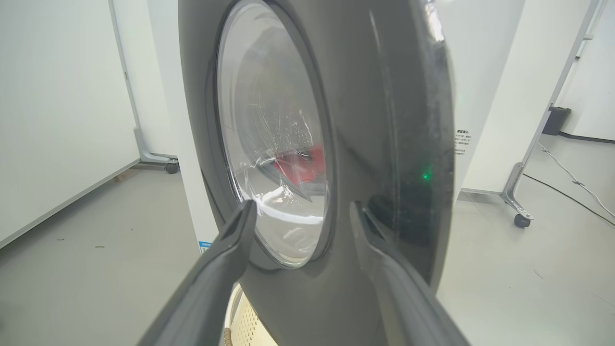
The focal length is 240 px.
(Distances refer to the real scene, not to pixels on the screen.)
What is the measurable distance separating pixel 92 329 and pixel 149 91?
96.7cm

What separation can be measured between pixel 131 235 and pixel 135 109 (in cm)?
65.6

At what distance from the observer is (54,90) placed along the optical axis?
70.4 centimetres

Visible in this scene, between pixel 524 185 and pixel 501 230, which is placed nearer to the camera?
pixel 501 230

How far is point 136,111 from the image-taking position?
1.10m

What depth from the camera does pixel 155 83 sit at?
1022mm

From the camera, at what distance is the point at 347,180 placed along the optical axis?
128mm

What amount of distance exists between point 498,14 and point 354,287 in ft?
1.41

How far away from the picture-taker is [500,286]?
0.67 metres

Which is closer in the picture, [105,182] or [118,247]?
[118,247]

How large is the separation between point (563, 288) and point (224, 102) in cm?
103.6

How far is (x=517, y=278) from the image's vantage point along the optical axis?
27.24 inches

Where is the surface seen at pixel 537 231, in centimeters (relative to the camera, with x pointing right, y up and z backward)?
(92.5, -19.3, -89.9)

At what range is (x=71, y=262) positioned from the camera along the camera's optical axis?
0.66m

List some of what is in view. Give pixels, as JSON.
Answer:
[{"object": "door", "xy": [374, 119]}]

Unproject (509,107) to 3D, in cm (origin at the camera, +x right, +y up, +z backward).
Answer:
(78.8, 29.7, -87.9)

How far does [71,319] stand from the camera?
0.51 metres

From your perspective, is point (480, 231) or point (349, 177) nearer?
point (349, 177)
